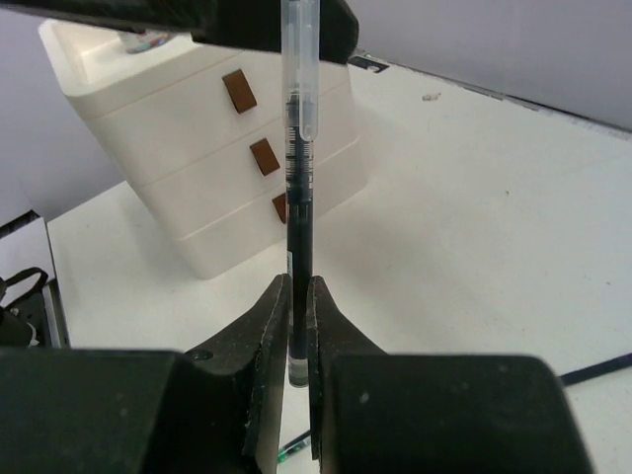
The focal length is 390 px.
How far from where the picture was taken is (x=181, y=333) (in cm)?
44.1

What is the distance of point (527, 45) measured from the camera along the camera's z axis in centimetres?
57.2

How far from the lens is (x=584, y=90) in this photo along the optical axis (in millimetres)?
542

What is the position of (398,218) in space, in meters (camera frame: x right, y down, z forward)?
(0.103, -0.030, 0.485)

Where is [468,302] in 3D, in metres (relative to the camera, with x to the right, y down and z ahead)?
(0.152, 0.060, 0.386)

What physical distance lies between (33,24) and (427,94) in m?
0.618

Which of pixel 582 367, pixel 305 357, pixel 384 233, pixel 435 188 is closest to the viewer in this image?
pixel 305 357

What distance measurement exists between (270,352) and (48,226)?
0.724 m

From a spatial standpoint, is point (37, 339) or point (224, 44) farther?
point (37, 339)

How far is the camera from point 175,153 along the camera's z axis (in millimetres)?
376

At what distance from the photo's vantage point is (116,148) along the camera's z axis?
35.0 centimetres

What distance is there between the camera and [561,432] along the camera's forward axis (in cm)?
3.0

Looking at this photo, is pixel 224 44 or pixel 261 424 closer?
pixel 261 424

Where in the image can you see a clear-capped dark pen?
(299,197)

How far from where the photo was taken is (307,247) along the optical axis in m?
0.141

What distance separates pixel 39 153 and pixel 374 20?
26.77 inches

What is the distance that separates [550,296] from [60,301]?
59.9 cm

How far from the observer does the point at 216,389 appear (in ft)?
0.156
